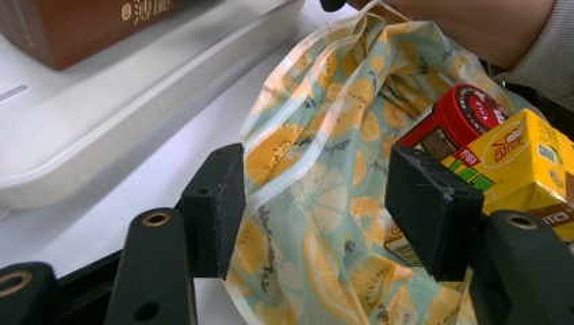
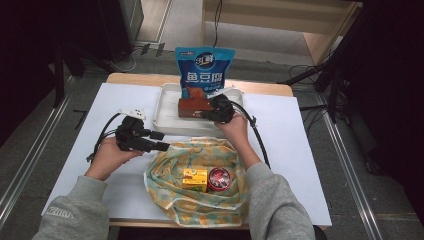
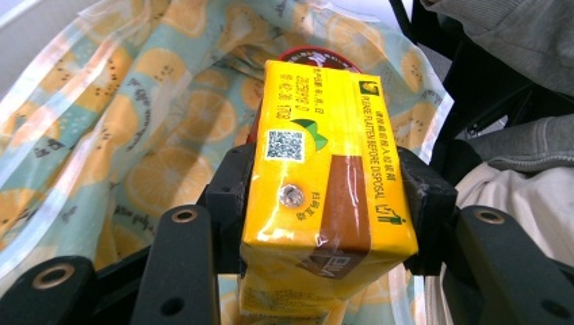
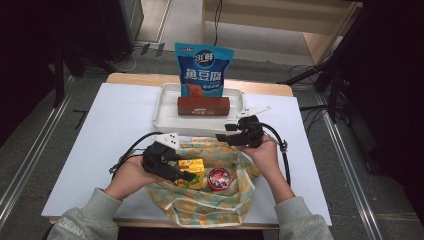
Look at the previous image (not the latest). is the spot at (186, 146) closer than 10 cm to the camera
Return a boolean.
False
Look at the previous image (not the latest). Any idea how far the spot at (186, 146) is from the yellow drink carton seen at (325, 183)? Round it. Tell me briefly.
About 15 cm apart.
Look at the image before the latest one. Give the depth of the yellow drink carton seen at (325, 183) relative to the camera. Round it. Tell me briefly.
7 cm.
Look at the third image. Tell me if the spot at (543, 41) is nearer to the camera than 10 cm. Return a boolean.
False
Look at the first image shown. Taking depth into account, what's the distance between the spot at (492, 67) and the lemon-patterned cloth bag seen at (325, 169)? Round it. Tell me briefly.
About 24 cm.
